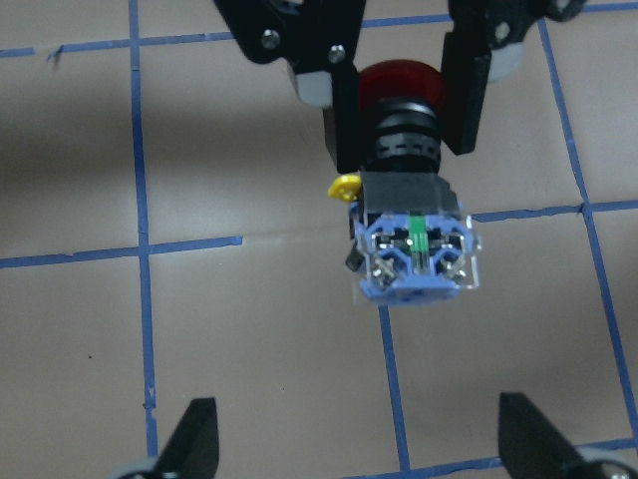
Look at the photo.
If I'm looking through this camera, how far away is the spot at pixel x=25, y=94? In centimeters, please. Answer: 50.4 cm
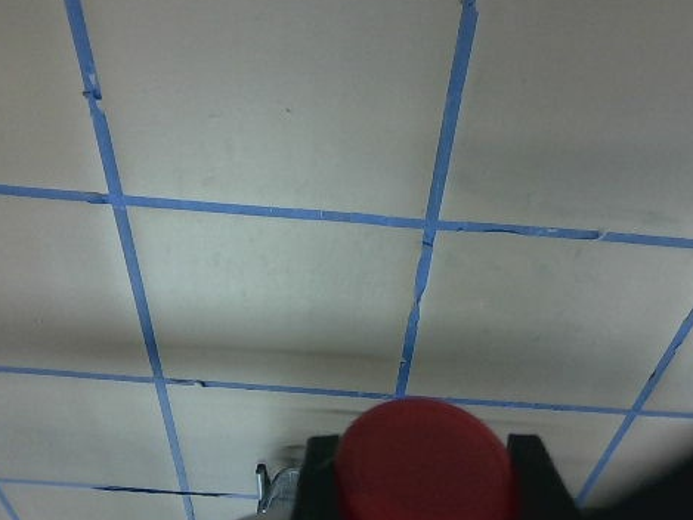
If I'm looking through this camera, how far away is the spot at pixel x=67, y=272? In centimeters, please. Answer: 58.3 cm
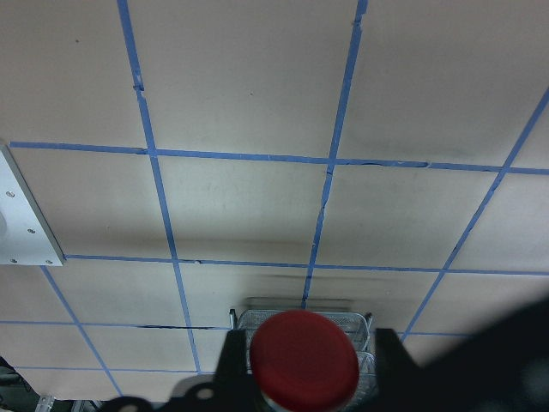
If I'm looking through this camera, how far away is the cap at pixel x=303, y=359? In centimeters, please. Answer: 12.4 cm
